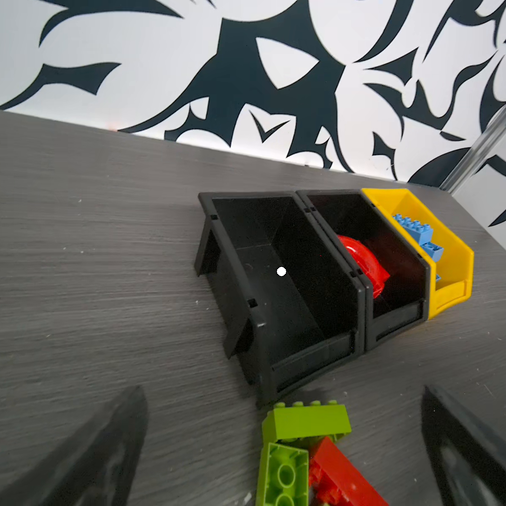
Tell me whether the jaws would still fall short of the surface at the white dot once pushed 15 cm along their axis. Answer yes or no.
Yes.
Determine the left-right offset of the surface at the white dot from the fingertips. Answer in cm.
0.5 right
